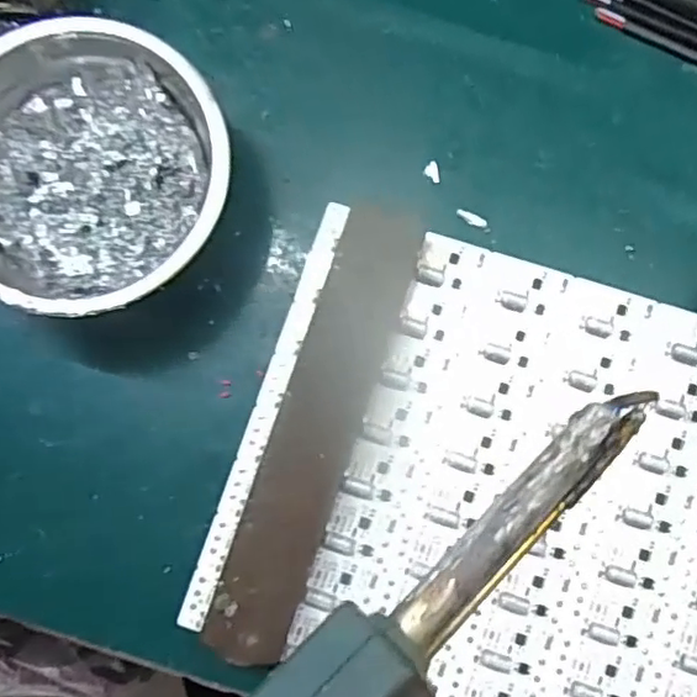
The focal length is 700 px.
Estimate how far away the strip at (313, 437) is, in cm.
30.5
